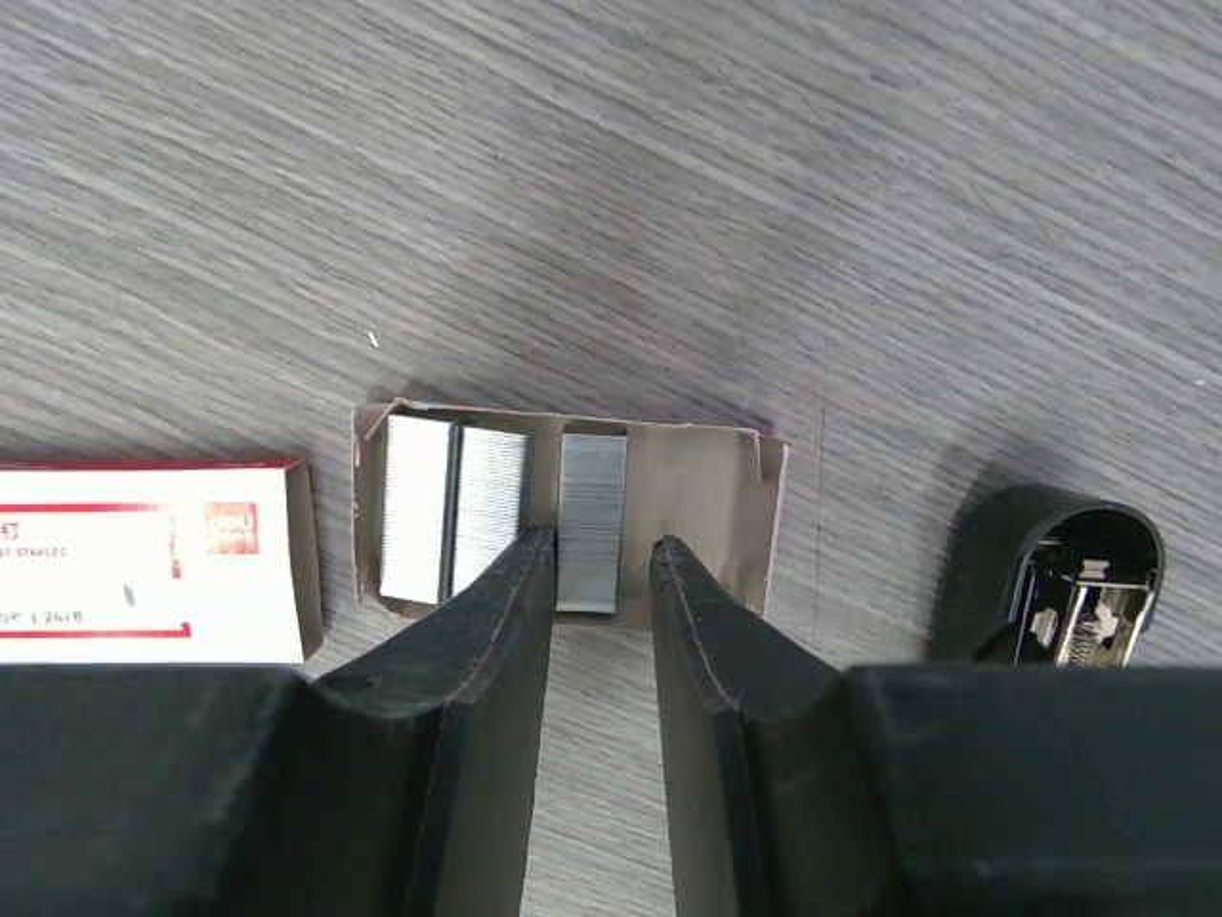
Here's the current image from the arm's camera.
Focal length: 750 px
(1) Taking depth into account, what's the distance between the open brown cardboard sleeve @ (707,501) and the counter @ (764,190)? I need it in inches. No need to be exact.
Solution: 2 inches
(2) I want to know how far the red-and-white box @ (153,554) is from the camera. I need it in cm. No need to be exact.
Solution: 14 centimetres
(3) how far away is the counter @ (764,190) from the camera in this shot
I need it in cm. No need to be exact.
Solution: 13 centimetres
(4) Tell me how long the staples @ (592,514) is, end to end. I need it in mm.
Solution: 35 millimetres
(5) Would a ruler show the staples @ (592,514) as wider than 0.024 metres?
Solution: No
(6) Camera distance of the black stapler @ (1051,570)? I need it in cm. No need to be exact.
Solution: 13 centimetres
